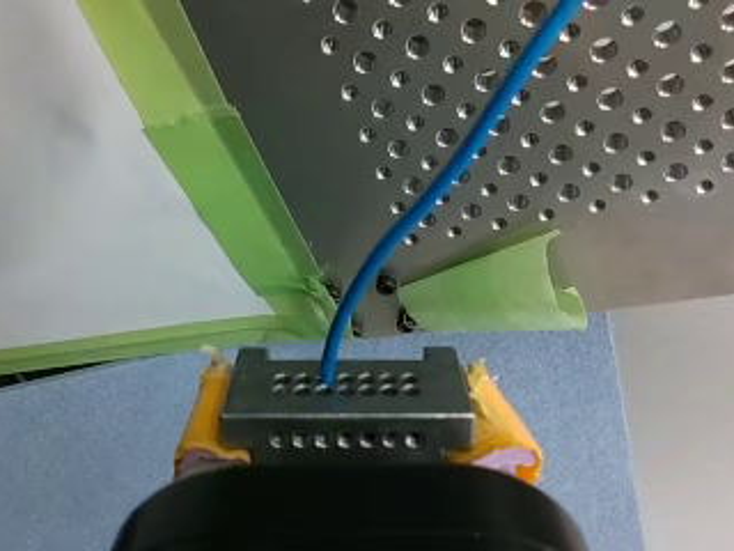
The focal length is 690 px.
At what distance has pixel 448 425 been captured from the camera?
0.350ft

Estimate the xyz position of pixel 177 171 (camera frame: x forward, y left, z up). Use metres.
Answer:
(0.310, 0.086, 0.047)

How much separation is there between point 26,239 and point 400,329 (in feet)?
0.676

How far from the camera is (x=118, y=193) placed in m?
0.327

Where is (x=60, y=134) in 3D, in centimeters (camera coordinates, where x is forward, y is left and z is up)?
(30.5, 13.7, 6.3)

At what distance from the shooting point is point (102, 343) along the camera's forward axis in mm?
432

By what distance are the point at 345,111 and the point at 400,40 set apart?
3.7cm

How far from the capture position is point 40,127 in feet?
0.998

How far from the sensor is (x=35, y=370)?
46.8 centimetres

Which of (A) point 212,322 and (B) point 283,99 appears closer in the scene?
(B) point 283,99

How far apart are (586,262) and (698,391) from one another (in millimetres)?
238

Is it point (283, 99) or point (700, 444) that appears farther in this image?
point (700, 444)

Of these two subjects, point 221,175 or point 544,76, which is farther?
point 221,175

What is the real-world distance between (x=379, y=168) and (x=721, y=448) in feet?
1.310

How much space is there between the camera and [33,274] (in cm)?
38.6

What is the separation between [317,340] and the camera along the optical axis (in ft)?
1.302

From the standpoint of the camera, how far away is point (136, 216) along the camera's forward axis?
33.8cm
